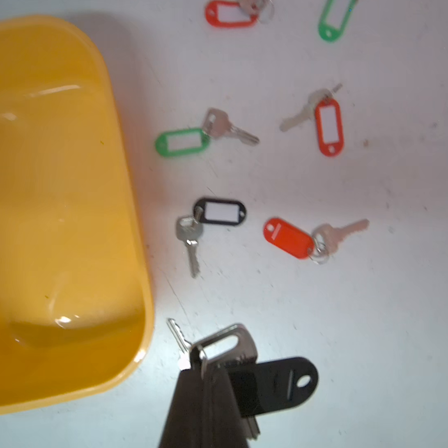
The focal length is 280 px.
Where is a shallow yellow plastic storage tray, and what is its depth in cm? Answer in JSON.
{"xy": [10, 186], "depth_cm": 25.1}
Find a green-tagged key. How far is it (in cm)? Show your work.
Position in the image: (185, 141)
Edges: (155, 146), (210, 138)
Size in pixels = √((210 − 155)² + (146 − 138)²) = 56 px
Actual size ≈ 5.0 cm
Depth = focal length × actual size ÷ size in pixels = 280 × 5.0 ÷ 56 = 25.0 cm
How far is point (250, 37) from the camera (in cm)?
25.4
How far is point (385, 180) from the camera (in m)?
0.255
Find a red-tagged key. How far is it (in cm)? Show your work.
Position in the image: (294, 241)
Edges: (265, 224), (312, 251)
Size in pixels = √((312 − 265)² + (251 − 224)²) = 54 px
Actual size ≈ 4.9 cm
Depth = focal length × actual size ÷ size in pixels = 280 × 4.9 ÷ 54 = 25.4 cm
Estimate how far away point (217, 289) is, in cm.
25.5
